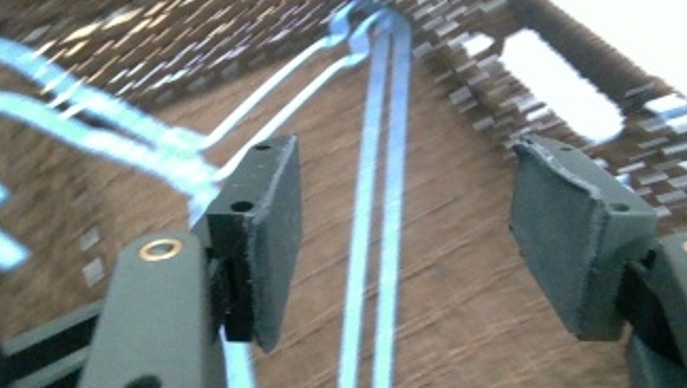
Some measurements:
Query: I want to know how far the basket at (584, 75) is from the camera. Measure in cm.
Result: 20.8
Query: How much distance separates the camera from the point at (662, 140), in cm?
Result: 18.4
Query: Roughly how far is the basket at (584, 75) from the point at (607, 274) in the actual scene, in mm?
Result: 158
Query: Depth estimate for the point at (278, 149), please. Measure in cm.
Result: 10.7
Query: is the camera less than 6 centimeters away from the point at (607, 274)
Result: No.
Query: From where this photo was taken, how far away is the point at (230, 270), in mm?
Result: 83
